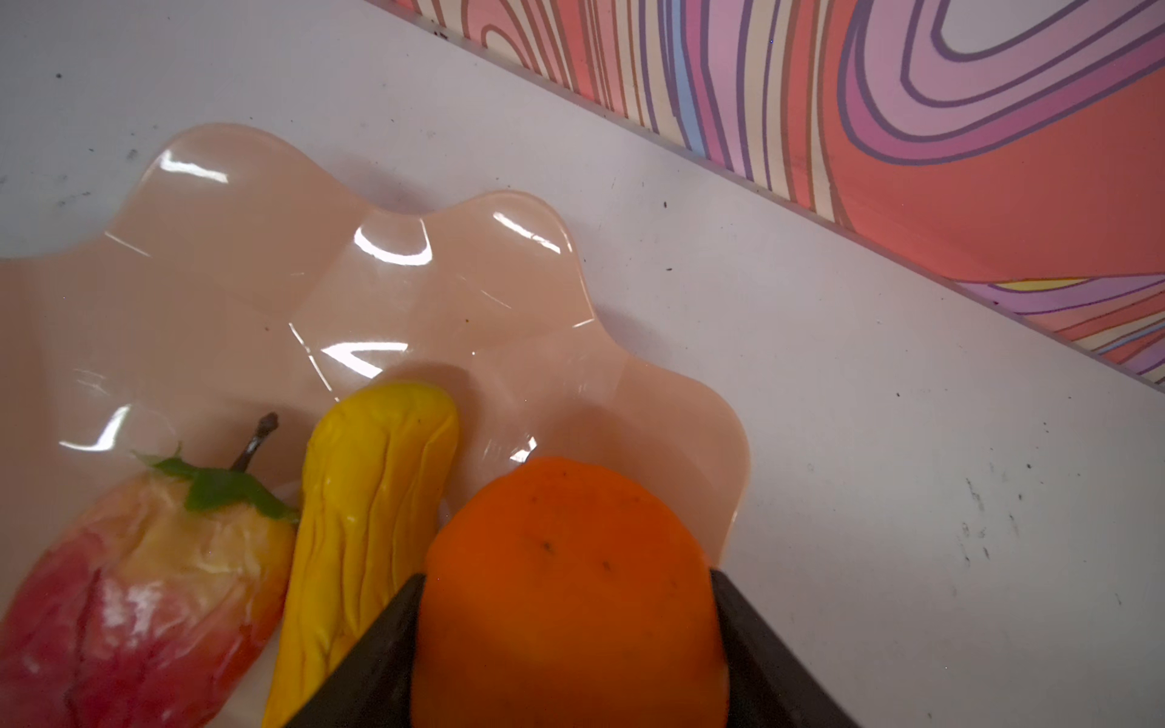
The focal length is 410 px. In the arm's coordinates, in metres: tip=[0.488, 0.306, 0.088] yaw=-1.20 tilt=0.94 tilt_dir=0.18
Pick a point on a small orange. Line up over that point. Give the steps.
Small orange: pixel (568, 628)
Spot straight below the gripper: (555, 595)
Error right in the picture: about -0.005 m (as if seen from straight overhead; perspective puts the point's pixel right of the landing spot)
Error up in the picture: about -0.004 m
Picture right, in the arm's axes = (cos(yaw), sin(yaw)) = (cos(-1.20), sin(-1.20)) = (0.362, -0.932)
Picture up, in the arm's axes = (-sin(yaw), cos(yaw)) = (0.932, 0.362)
Move = error right * picture right + error up * picture up = -0.005 * (0.362, -0.932) + (-0.004) * (0.932, 0.362) = (-0.006, 0.003) m
Target = tip + move = (0.488, 0.306) + (-0.006, 0.003) = (0.482, 0.309) m
Distance to move = sqrt((-0.006)^2 + 0.003^2) = 0.007 m
Lined up before moving (within 0.02 m)? 0.007 < 0.02, so yes
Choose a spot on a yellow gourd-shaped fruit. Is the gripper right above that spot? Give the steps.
Yellow gourd-shaped fruit: pixel (382, 443)
Spot straight below the gripper: (555, 595)
Error right in the picture: about -0.047 m
Error up in the picture: about 0.037 m
Picture right, in the arm's axes = (cos(yaw), sin(yaw)) = (cos(-1.20), sin(-1.20)) = (0.362, -0.932)
Picture up, in the arm's axes = (-sin(yaw), cos(yaw)) = (0.932, 0.362)
Move = error right * picture right + error up * picture up = -0.047 * (0.362, -0.932) + 0.037 * (0.932, 0.362) = (0.017, 0.057) m
Target = tip + move = (0.488, 0.306) + (0.017, 0.057) = (0.505, 0.363) m
Distance to move = sqrt(0.017^2 + 0.057^2) = 0.059 m
Lined up (within 0.02 m)? 0.059 >= 0.02, so no
